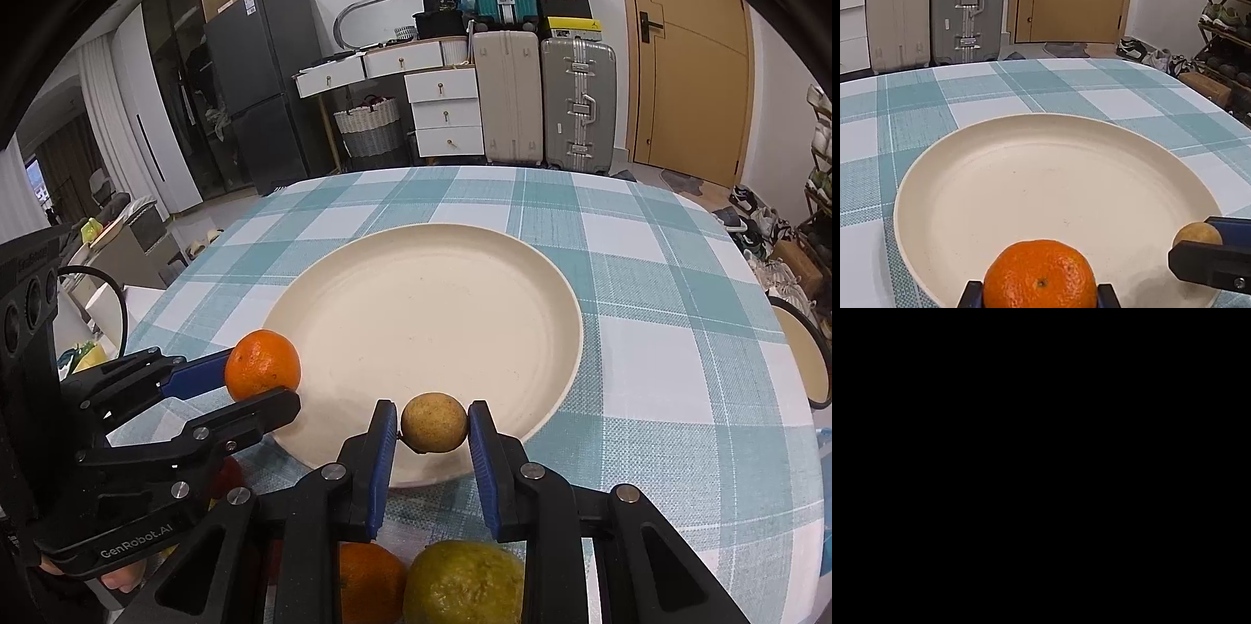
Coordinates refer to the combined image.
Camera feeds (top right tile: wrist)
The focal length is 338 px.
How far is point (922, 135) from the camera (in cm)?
32.0
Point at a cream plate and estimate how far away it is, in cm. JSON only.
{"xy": [1048, 185], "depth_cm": 26.7}
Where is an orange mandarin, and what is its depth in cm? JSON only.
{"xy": [1041, 293], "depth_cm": 10.0}
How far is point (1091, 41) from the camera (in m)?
2.481
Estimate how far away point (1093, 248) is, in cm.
22.6
